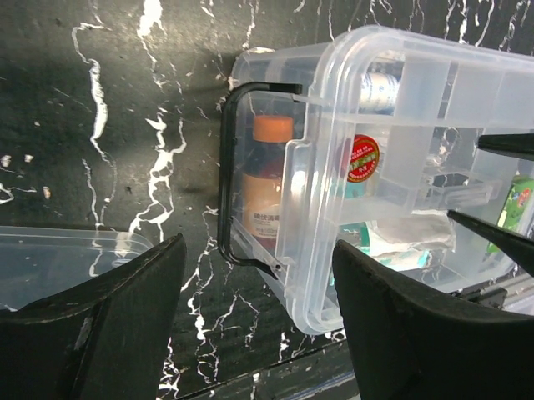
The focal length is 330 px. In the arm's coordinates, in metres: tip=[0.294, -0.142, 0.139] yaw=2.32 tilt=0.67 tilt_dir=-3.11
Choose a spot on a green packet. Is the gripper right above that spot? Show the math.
Green packet: at (520, 193)
Going straight down, the gripper lands at: (219, 206)
Offset right in the image: about 0.207 m
Offset up in the image: about -0.008 m (measured in the arm's xy plane; from this camera angle, the point appears above the landing spot)
Image right, in the arm's axes = (cos(yaw), sin(yaw)) = (cos(2.32), sin(2.32)) = (-0.681, 0.732)
Image up, in the arm's axes = (-sin(yaw), cos(yaw)) = (-0.732, -0.681)
Move = offset right * image right + offset up * image up = 0.207 * (-0.681, 0.732) + (-0.008) * (-0.732, -0.681) = (-0.135, 0.157) m
Goal = tip + move = (0.294, -0.142) + (-0.135, 0.157) = (0.159, 0.015) m
Distance to move = sqrt((-0.135)^2 + 0.157^2) = 0.207 m
Lined up (within 0.02 m)? 0.207 >= 0.02, so no
